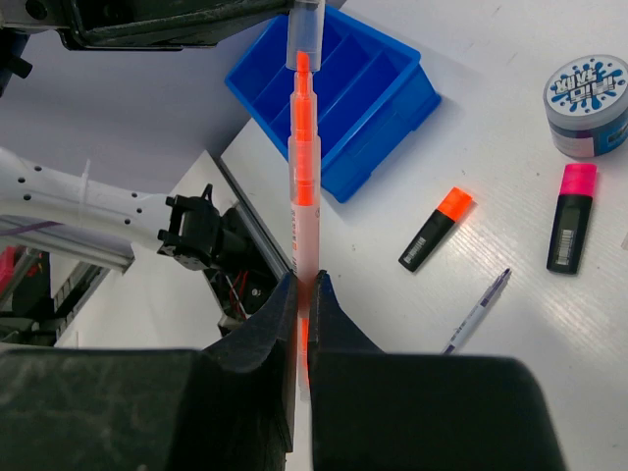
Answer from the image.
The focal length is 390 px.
how long the pink highlighter in real life
Answer in centimeters.
Answer:
10.4
Find the distance between the pink highlighter and the camera. Answer in centimeters.
Answer:
34.9
Find the distance between the thin orange pen and the camera. Answer in centimeters.
Answer:
11.3
